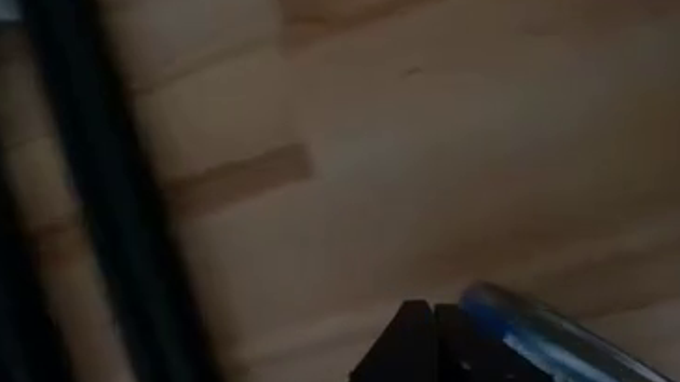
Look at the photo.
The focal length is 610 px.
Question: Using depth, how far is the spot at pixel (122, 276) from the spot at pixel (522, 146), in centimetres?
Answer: 14.0 centimetres.

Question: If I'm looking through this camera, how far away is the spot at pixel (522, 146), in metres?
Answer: 0.192 metres.

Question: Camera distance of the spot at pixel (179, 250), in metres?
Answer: 0.216 metres.

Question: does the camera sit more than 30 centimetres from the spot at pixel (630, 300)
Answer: No.

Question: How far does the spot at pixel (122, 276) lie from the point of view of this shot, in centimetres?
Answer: 20.7 centimetres.

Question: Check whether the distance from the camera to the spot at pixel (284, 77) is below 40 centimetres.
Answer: Yes.

